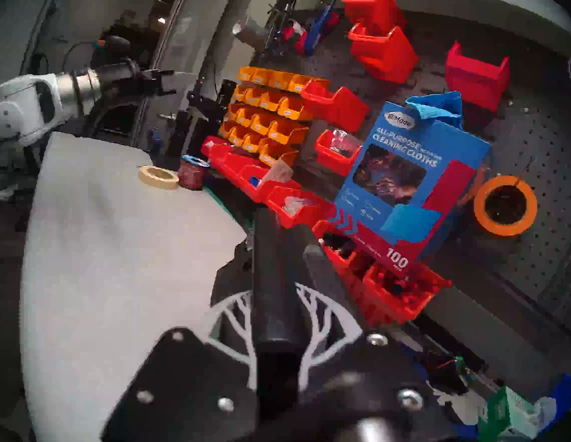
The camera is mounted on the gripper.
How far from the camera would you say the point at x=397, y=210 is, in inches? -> The point at x=397, y=210 sits about 15.1 in away.
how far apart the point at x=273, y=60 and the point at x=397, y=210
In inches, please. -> Looks like 31.9 in.
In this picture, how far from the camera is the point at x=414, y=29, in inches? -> I'd say 21.2 in.
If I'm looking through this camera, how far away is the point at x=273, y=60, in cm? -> About 88.3 cm from the camera.
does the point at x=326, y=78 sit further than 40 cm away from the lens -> yes
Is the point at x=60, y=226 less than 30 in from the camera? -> yes
